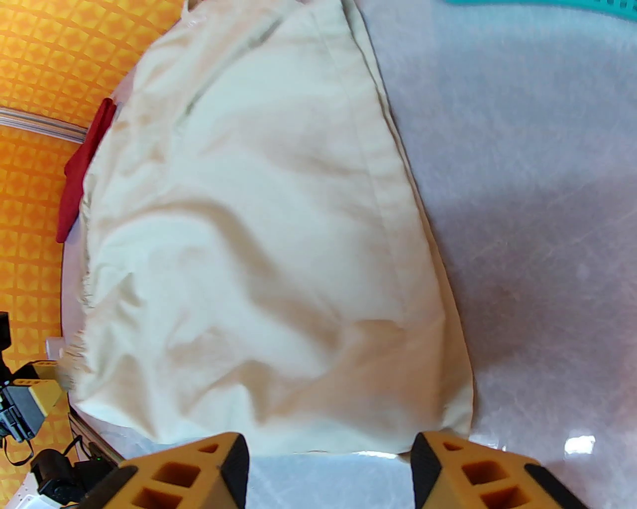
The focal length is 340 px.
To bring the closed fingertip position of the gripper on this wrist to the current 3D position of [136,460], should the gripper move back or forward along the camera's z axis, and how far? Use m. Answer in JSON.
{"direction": "back", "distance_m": 0.028}

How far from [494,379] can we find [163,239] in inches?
10.16

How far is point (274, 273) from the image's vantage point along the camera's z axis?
0.648 feet

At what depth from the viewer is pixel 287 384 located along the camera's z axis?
0.174m

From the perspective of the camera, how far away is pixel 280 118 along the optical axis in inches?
8.35

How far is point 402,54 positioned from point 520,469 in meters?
0.210

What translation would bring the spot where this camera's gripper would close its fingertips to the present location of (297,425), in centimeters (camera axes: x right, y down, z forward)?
(-1.3, 2.5, 6.0)

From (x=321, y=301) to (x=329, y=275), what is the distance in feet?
0.048

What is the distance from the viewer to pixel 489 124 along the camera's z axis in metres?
0.136

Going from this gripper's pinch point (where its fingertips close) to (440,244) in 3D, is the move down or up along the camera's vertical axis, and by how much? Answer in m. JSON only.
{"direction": "up", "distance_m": 0.062}

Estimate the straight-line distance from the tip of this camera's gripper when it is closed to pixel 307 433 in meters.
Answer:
0.064

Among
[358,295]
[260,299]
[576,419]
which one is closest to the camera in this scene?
[576,419]

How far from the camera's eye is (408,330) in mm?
145

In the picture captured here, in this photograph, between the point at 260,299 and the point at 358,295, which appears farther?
the point at 260,299

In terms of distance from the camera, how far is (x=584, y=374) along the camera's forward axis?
10.2 cm

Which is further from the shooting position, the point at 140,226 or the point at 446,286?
the point at 140,226

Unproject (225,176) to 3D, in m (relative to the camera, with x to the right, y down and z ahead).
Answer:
(-0.071, -0.072, 0.235)

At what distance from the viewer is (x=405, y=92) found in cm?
16.3

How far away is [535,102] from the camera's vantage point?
0.122 m

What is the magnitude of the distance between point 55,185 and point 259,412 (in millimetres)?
825

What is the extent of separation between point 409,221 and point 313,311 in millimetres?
69

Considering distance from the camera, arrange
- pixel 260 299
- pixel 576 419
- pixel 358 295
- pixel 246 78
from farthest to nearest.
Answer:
pixel 246 78 → pixel 260 299 → pixel 358 295 → pixel 576 419

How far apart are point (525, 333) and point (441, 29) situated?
178 mm

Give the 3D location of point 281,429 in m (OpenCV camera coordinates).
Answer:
(-0.019, 0.079, 0.154)

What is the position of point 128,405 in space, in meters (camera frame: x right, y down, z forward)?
(-0.173, 0.120, 0.244)

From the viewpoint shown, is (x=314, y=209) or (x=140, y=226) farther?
(x=140, y=226)

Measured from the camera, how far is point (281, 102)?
21.4cm
